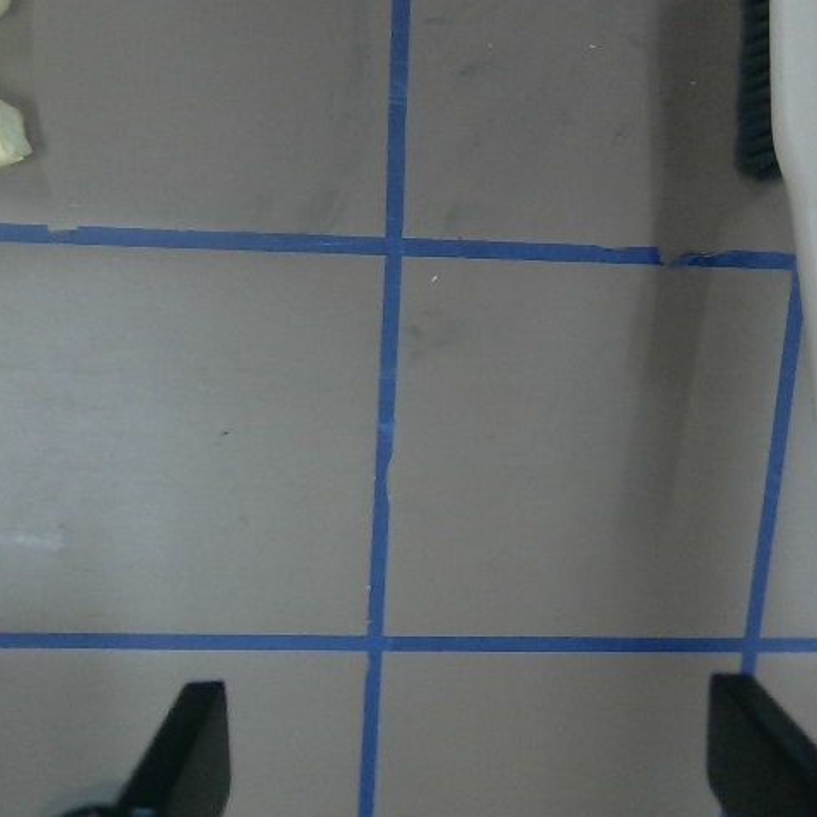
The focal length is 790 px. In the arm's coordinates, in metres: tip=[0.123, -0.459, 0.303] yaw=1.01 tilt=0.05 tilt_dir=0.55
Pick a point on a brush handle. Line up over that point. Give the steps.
Brush handle: at (807, 29)
Where the gripper would land: (402, 446)
Gap right in the picture ≈ 0.201 m
Gap up in the picture ≈ 0.215 m
Picture right, in the arm's axes = (cos(yaw), sin(yaw)) = (cos(1.01), sin(1.01)) = (0.532, 0.847)
Picture up, in the arm's axes = (-sin(yaw), cos(yaw)) = (-0.847, 0.532)
Move = gap right × picture right + gap up × picture up = 0.201 × (0.532, 0.847) + 0.215 × (-0.847, 0.532) = (-0.075, 0.285) m
Goal = tip + move = (0.123, -0.459) + (-0.075, 0.285) = (0.048, -0.174) m
Distance to move = √((-0.075)² + 0.285²) = 0.295 m
Already lined up (within 0.02 m)? 0.295 ≥ 0.02, so no
